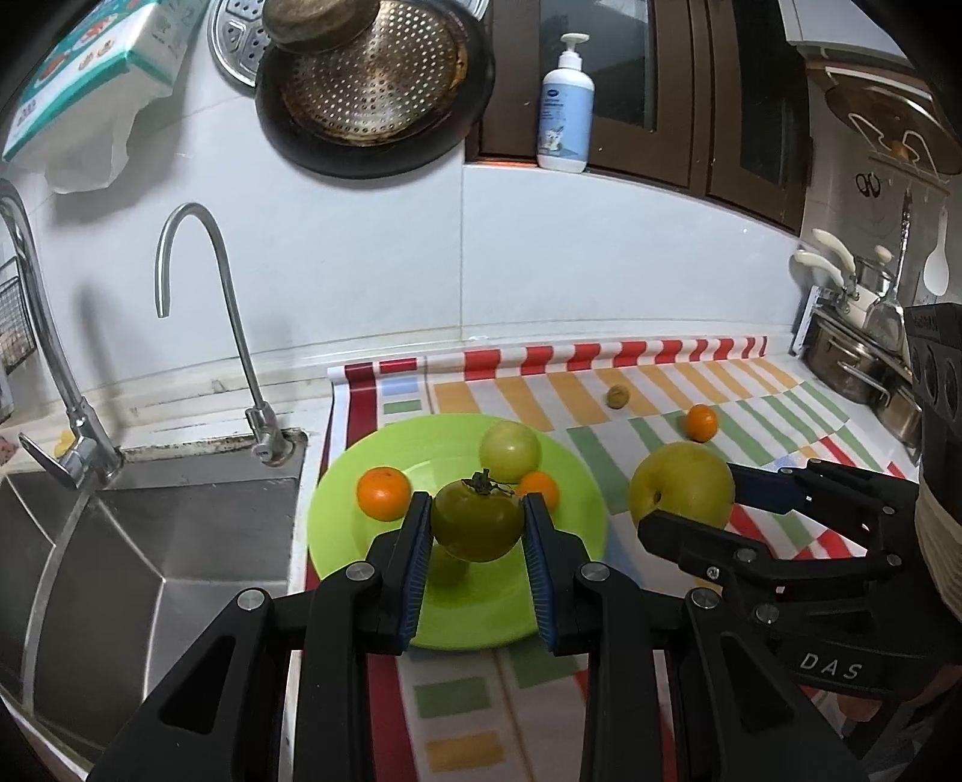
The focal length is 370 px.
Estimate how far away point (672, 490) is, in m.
0.129
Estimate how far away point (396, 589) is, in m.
0.075
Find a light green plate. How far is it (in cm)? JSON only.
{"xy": [456, 619], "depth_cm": 19.4}
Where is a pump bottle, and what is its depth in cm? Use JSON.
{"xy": [565, 108], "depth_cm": 29.8}
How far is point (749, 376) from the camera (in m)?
0.484
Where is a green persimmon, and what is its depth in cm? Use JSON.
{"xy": [477, 520], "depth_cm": 10.4}
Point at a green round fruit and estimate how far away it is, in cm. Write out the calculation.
Location: (510, 452)
Edge pixels: (487, 429), (530, 472)
Size in pixels = sqrt((530 - 487)^2 + (472 - 429)^2) = 61 px
True size: about 4.7 cm
Depth = focal length * true size / size in pixels = 370 * 4.7 / 61 = 28.5 cm
